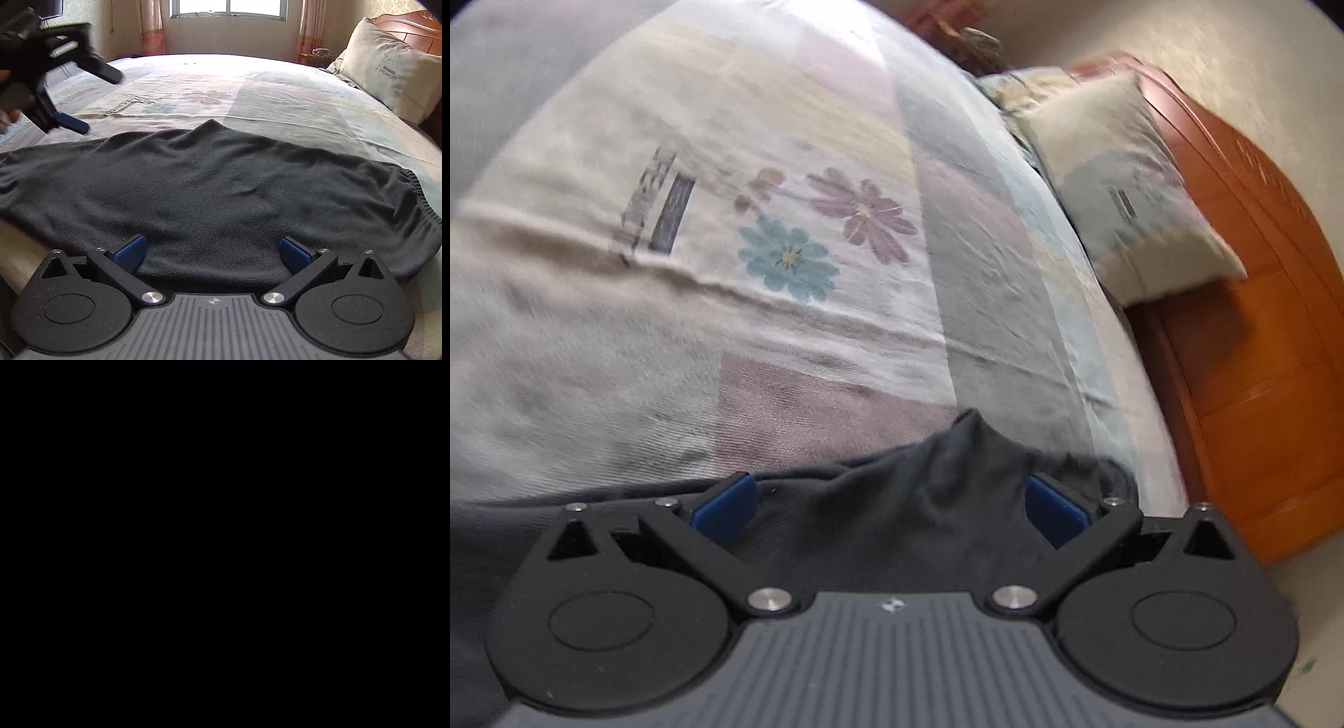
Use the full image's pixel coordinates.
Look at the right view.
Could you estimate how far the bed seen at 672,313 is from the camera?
18.6 cm
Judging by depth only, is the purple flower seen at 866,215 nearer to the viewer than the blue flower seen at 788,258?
no
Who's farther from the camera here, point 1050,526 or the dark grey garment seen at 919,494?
the dark grey garment seen at 919,494
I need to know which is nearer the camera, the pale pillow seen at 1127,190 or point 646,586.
point 646,586
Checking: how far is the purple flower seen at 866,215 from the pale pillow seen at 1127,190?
74.9 cm
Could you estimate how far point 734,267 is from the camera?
22.4 cm
